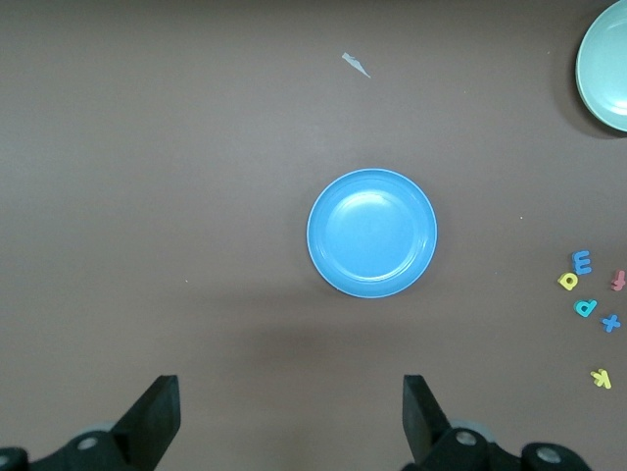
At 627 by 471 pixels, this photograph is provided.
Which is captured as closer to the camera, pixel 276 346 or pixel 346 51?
pixel 346 51

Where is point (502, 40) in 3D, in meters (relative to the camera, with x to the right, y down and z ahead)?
(0.282, -0.302, 0.571)

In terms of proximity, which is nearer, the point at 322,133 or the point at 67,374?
the point at 322,133

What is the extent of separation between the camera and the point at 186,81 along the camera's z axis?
578 mm

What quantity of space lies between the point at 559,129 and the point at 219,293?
59.2 cm

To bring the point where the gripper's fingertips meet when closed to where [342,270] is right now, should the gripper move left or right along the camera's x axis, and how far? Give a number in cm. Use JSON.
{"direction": "right", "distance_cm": 5.1}

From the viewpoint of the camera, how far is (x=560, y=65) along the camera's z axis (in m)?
0.574

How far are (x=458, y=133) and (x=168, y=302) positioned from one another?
0.529 m

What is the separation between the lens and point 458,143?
0.586 m

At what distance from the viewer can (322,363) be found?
0.619m

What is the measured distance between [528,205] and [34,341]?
0.827m

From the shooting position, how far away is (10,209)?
0.597m

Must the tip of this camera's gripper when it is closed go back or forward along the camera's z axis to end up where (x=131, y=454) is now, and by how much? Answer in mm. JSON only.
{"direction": "back", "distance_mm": 51}

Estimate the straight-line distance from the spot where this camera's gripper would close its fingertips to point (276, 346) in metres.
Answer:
0.469

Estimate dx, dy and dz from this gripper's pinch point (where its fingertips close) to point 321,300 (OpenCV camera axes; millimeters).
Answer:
(19, 35, 445)

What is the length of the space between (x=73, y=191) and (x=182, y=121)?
0.678 feet

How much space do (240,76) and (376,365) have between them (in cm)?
50.4

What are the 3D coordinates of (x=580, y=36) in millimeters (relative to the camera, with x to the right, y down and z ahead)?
(399, -307, 570)

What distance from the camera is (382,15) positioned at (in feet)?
1.863

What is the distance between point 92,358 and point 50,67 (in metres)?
0.463

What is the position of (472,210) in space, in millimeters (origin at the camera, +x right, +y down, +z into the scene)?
(246, -46, 596)

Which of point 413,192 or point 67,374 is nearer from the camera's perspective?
point 413,192

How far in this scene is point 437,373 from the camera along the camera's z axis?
2.034 ft

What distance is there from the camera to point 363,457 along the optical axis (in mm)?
634

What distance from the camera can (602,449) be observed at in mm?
632
